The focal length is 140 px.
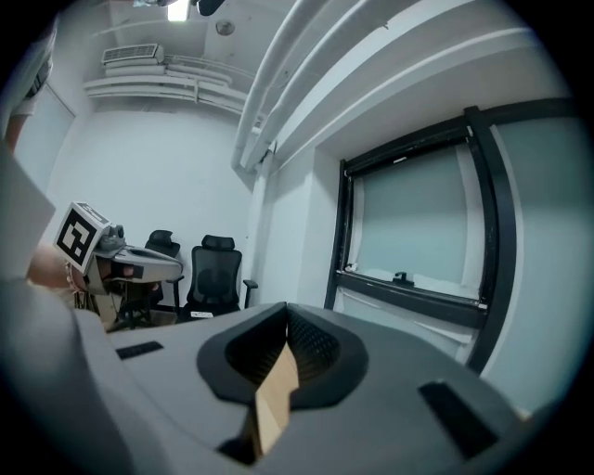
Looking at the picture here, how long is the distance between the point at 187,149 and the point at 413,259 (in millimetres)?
2392

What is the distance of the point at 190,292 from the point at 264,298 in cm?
70.4

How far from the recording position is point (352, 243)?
36.99 inches

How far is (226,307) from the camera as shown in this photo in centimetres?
111.3

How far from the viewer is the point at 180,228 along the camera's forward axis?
53.30 inches

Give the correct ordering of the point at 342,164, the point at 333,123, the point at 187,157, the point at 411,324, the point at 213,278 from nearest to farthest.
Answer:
the point at 411,324 < the point at 333,123 < the point at 342,164 < the point at 213,278 < the point at 187,157

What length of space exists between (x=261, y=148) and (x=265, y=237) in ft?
2.96

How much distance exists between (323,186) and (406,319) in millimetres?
933

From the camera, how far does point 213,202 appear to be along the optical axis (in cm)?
152.6

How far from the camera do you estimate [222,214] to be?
1.57m

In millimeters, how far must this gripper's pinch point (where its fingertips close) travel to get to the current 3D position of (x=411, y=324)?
805

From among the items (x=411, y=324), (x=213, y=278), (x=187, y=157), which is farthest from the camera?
(x=187, y=157)

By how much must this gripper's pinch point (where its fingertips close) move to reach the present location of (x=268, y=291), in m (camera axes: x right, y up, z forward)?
(-0.205, -0.460, 1.143)

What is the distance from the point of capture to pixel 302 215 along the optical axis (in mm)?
920

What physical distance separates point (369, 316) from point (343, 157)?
3.705 feet

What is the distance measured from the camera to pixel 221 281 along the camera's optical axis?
1234mm

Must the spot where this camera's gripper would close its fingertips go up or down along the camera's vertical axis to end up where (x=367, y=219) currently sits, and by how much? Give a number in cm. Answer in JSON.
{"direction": "up", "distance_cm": 17.2}

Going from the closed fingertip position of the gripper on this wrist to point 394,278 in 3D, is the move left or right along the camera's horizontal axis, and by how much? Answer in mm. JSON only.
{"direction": "right", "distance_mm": 563}

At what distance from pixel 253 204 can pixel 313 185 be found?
2.435 feet

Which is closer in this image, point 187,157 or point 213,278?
point 213,278

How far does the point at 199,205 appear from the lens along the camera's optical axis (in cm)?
145.0

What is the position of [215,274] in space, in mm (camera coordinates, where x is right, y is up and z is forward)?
(-728, -360, 1235)

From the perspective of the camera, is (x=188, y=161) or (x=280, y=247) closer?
(x=280, y=247)

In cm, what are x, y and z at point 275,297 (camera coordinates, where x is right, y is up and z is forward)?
(-13.4, -50.1, 110.4)

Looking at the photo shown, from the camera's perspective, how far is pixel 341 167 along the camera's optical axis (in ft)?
3.27

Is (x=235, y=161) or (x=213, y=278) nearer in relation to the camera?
(x=213, y=278)

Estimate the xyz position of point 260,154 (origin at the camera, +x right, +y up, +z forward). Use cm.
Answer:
(-32.2, 85.7, 131.7)
